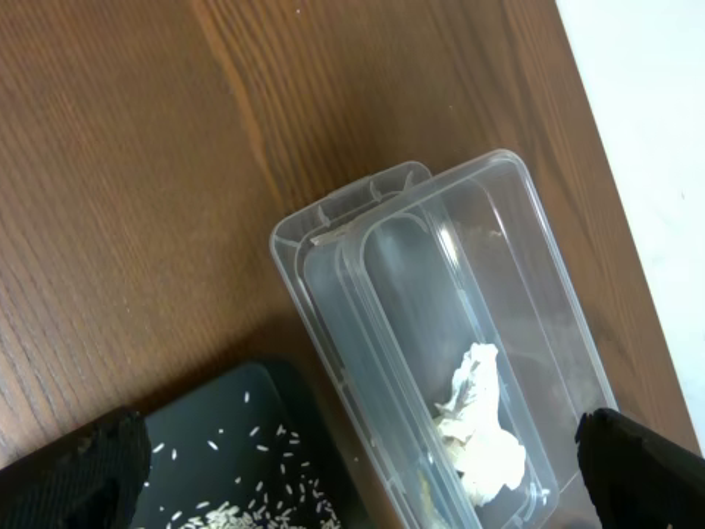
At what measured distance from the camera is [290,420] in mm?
316

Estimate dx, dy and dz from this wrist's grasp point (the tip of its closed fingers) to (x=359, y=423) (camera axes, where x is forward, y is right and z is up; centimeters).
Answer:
(24.3, 0.4, -7.9)

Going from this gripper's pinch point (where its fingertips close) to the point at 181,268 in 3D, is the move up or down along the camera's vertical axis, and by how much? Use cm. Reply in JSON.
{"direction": "up", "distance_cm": 3.2}

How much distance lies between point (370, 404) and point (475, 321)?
0.115 metres

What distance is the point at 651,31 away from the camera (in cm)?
41.5

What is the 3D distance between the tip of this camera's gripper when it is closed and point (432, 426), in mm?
174

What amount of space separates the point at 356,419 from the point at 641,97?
1.301 ft

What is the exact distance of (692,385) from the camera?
1.706ft

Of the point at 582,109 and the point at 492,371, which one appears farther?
the point at 582,109

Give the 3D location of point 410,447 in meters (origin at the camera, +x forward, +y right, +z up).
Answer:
(0.306, 0.038, -0.118)

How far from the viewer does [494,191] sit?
0.302 metres

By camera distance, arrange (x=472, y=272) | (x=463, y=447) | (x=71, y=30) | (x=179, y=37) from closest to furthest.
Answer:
1. (x=71, y=30)
2. (x=179, y=37)
3. (x=463, y=447)
4. (x=472, y=272)

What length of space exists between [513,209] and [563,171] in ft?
0.641

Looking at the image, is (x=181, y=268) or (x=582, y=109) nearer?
(x=181, y=268)

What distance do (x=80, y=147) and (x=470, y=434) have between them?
1.035 feet

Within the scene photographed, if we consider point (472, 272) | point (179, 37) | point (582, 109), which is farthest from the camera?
point (582, 109)

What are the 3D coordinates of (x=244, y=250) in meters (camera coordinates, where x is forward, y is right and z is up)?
(0.314, -0.070, 0.009)

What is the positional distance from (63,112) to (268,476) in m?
0.250

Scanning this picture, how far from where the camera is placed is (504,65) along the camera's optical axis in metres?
0.433

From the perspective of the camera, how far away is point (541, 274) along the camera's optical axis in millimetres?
316

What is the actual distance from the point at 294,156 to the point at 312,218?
1.76 inches

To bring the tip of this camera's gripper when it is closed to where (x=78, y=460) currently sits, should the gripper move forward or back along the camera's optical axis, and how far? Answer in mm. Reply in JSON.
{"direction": "back", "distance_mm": 20}

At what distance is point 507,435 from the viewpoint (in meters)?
0.359

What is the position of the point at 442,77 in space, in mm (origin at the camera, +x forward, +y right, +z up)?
(398, 76, 157)

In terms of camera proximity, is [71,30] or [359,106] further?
[359,106]

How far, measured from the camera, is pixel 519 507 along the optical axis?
0.400 metres

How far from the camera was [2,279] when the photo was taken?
0.253 meters
